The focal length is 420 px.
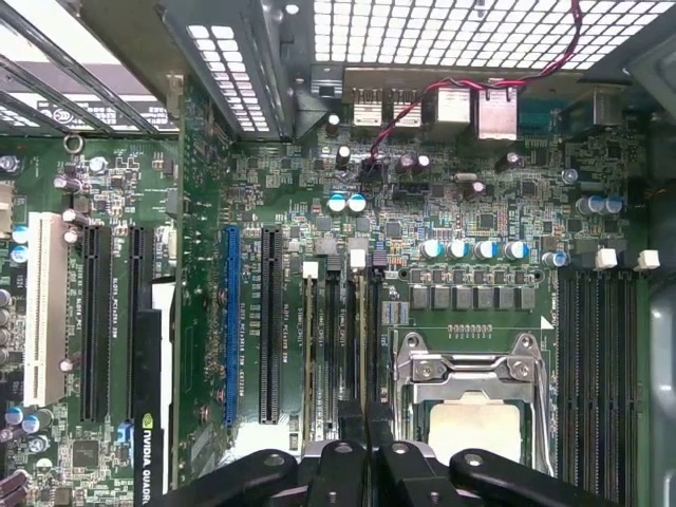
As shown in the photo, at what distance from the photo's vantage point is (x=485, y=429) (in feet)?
0.64

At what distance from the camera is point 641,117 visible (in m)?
0.21

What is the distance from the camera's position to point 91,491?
19.5cm

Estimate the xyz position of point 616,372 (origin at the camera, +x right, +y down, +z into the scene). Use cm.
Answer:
(13.7, 5.5, 20.2)

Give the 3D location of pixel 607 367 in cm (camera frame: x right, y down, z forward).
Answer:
(13.1, 5.2, 20.0)

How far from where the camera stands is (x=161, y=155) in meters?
0.20

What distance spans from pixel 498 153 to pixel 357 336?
0.11m

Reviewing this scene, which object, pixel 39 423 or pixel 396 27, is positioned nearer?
pixel 396 27

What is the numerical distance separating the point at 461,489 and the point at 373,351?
4.22 inches

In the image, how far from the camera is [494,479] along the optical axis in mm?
90

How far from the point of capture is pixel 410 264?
203mm

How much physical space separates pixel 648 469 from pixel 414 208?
171 millimetres

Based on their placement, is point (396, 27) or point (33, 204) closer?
point (396, 27)

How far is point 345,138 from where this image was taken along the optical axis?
203mm

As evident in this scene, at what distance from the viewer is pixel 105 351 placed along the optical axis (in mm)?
195

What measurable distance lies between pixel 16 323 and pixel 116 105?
115mm

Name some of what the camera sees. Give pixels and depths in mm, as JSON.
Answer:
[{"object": "processor socket", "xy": [475, 406], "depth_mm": 195}]

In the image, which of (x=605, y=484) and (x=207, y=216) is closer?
(x=207, y=216)
